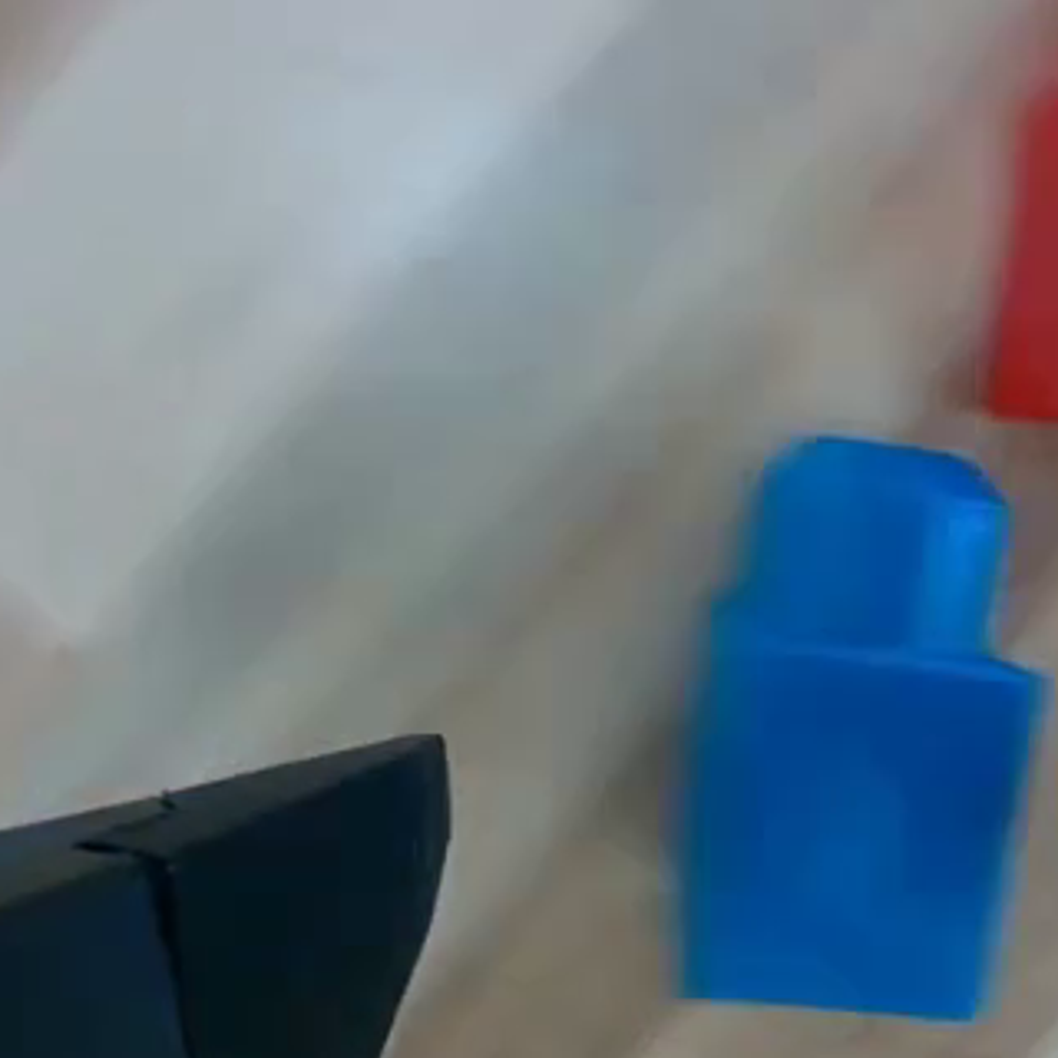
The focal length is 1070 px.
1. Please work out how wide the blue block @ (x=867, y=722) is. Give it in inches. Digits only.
1.3
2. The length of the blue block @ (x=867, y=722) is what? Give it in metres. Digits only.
0.059
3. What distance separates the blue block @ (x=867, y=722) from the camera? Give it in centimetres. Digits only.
10.8
